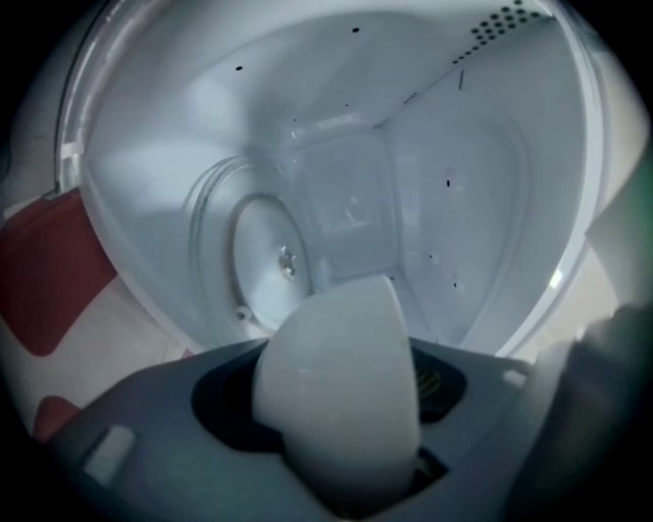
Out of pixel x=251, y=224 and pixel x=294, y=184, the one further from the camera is pixel x=294, y=184.
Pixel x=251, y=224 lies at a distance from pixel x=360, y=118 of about 203 mm.
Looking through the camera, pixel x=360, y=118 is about 165 mm away.
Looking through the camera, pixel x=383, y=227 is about 288 mm away.
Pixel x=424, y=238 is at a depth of 206 mm.
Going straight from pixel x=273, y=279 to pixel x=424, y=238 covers 213 mm.
